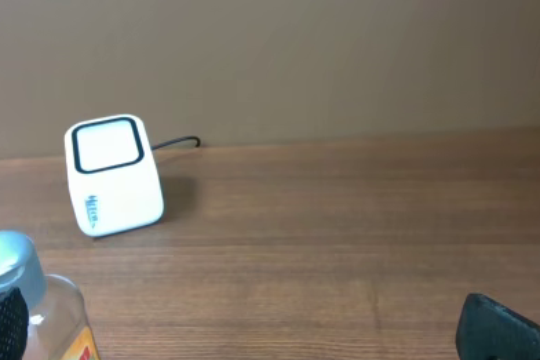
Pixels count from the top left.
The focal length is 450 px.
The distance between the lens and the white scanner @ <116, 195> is 45.0 centimeters.
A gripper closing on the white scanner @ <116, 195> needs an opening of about 8.7 centimeters.
